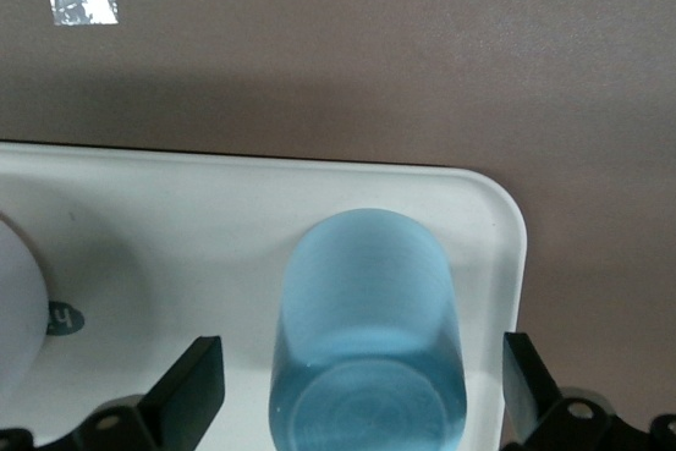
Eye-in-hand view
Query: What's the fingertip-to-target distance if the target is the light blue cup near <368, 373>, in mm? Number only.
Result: 41
